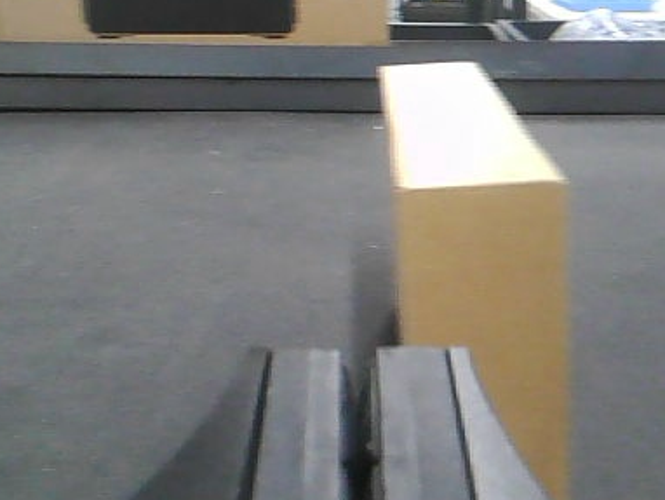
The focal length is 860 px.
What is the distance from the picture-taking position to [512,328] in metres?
0.29

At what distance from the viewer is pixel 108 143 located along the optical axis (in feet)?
2.88

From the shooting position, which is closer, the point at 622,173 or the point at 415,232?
the point at 415,232

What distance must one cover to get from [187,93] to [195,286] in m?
0.48

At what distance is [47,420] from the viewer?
1.402 feet

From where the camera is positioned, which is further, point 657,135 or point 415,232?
point 657,135

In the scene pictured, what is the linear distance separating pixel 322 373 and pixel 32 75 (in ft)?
3.15

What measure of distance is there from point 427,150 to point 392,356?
20.4cm

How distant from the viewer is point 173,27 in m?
0.98

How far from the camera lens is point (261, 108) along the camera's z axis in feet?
3.26

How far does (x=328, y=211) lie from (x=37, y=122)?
43.9cm

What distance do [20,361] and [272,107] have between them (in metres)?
0.57

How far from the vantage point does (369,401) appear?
10.7 cm

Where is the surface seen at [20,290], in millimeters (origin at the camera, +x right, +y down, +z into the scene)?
(-199, 25, 563)

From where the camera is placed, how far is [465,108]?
36.8cm

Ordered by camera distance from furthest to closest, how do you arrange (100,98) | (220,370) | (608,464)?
(100,98), (220,370), (608,464)

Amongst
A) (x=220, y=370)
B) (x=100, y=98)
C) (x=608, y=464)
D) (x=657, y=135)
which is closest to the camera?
(x=608, y=464)

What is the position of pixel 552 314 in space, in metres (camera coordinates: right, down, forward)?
(0.074, 0.021, 0.292)

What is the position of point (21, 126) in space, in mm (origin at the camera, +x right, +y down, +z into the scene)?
(-340, -136, 944)

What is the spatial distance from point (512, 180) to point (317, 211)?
0.42m

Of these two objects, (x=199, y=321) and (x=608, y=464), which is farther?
(x=199, y=321)

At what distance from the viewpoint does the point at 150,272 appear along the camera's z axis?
0.58 m

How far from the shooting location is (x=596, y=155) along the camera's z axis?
83.0 cm
